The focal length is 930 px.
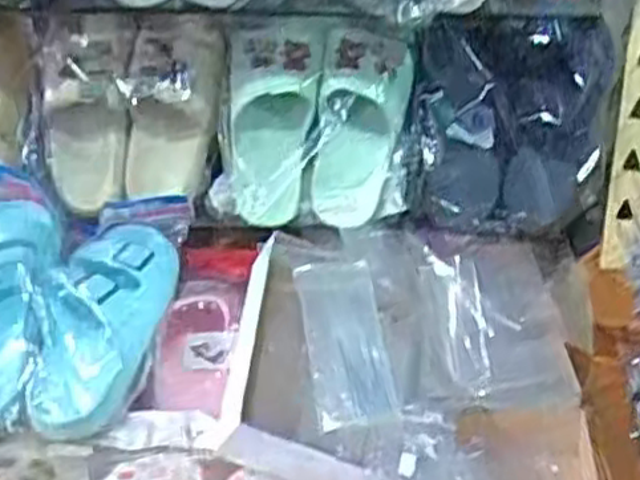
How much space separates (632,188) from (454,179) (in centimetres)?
19.8

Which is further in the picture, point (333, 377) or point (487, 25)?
point (487, 25)

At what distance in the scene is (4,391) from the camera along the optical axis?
0.84 meters

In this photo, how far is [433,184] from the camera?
960 mm

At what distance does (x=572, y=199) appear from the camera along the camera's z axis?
97.2cm

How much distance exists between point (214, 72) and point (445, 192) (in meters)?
0.27

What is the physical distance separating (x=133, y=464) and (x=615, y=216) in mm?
562

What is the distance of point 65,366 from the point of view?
0.86m

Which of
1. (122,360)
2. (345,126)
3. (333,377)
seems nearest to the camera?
(333,377)

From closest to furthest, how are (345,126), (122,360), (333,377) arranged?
(333,377) < (122,360) < (345,126)

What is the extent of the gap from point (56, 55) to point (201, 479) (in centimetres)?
44.8

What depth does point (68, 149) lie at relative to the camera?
996mm

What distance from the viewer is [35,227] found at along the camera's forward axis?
911 mm

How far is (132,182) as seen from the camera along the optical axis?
1018mm

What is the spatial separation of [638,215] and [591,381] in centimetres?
19.1

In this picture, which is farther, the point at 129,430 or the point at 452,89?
the point at 452,89

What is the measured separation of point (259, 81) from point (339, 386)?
1.134 ft

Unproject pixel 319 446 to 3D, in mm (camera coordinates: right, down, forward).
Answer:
(-1, 171, 760)

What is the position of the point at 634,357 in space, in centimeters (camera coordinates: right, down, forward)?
(32.8, 12.3, 96.4)

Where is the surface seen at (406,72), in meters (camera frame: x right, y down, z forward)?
(0.088, -0.170, 0.946)

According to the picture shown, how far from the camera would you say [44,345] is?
33.92 inches

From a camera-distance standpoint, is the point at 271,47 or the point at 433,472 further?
the point at 271,47

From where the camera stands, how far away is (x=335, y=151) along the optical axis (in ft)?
3.13
